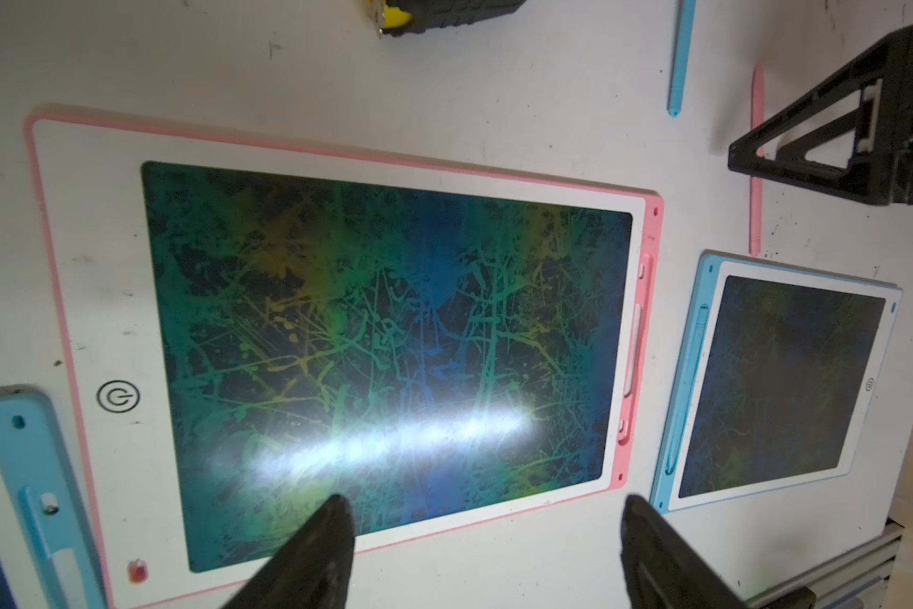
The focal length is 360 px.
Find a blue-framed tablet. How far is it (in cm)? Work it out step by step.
Pixel: (788, 333)
Edge pixels: (755, 492), (802, 270)
Span in pixels = sqrt((802 - 755)^2 + (492 - 270)^2) = 227 px
True span ≈ 18.9 cm
Depth = focal length * true span / span in pixels = 360 * 18.9 / 227 = 30.0 cm
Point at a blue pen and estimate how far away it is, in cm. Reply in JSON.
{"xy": [681, 50], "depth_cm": 21.1}
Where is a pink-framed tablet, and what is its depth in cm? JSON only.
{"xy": [370, 328], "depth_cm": 17.3}
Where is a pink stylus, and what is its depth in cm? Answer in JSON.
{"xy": [759, 71], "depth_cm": 23.8}
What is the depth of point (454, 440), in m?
0.201
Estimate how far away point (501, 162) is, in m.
0.183
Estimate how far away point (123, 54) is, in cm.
12.6
